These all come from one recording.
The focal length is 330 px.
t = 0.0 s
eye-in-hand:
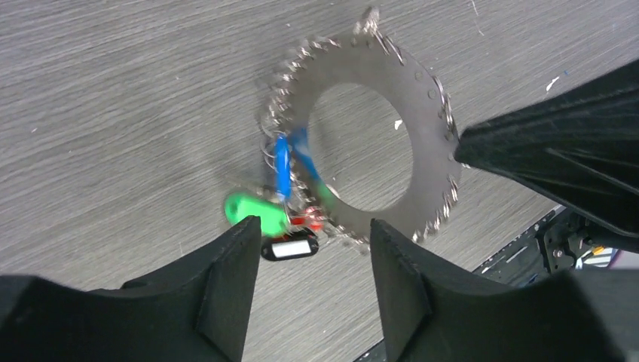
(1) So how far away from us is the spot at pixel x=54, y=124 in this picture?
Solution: 20.6 cm.
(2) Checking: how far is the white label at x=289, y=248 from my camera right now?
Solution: 25.7 cm.
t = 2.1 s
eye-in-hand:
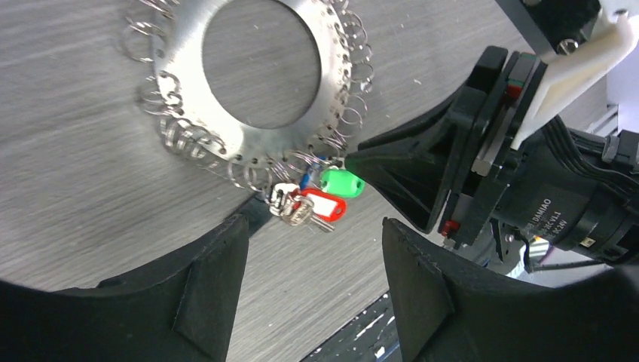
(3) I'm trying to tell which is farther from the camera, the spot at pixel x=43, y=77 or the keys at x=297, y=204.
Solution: The keys at x=297, y=204.
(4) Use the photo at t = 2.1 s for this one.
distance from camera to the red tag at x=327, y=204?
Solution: 25.5 cm.
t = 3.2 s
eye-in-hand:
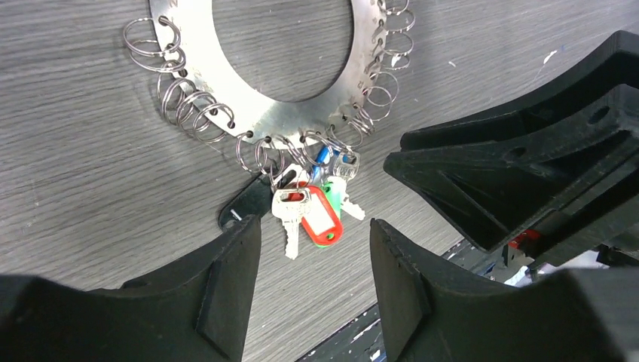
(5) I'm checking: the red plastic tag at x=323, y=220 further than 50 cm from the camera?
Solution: No.
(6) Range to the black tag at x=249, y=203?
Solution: 19.1 cm.
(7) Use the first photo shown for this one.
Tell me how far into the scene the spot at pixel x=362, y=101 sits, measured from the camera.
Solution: 29.2 cm.
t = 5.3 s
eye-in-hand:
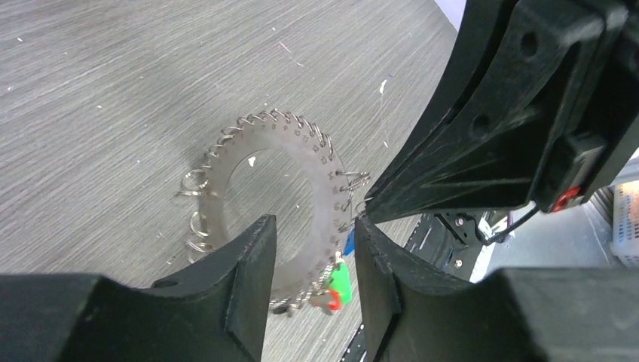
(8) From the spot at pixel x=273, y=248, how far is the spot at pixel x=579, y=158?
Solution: 11.9 cm.
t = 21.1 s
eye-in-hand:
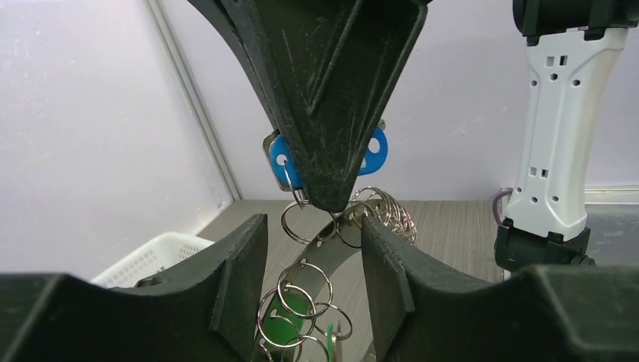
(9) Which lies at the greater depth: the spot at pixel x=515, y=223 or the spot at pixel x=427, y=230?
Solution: The spot at pixel x=427, y=230.
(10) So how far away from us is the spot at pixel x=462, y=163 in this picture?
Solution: 67.1 cm.
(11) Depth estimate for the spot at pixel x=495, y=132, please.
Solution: 61.6 cm.
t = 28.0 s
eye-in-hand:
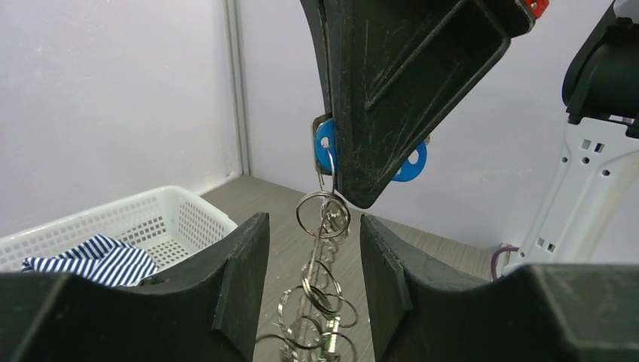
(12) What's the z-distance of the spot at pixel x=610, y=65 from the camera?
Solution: 27.5 cm.
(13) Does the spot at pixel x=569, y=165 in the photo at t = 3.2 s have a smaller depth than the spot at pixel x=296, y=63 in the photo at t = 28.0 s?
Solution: Yes.
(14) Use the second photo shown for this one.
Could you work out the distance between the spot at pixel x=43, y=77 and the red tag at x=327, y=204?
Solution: 18.5 cm.
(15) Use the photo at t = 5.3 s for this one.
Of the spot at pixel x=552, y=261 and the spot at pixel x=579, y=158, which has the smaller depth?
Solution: The spot at pixel x=579, y=158.
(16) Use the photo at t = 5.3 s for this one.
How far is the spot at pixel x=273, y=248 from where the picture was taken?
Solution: 13.3 cm.
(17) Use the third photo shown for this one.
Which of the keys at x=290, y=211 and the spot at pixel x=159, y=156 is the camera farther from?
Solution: The keys at x=290, y=211.
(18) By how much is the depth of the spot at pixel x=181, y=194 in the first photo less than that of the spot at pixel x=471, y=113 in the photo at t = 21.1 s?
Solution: 37.8 cm.
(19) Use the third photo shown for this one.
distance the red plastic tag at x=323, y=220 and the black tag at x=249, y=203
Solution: 5.2 cm.
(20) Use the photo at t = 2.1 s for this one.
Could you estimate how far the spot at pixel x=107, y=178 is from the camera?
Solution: 18.1 cm.
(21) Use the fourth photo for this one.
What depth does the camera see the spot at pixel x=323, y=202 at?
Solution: 21.0 cm.
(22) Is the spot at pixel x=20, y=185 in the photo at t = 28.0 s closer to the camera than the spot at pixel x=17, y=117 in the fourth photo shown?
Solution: No.
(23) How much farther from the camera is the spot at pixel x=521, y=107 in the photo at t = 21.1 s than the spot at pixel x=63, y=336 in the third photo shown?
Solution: 54.0 cm.
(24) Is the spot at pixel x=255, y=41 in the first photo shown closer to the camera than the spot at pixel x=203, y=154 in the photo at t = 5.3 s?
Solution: Yes.
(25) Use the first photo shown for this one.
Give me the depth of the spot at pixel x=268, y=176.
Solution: 26.5 cm.
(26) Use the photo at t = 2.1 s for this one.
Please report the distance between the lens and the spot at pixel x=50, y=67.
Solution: 16.1 cm.
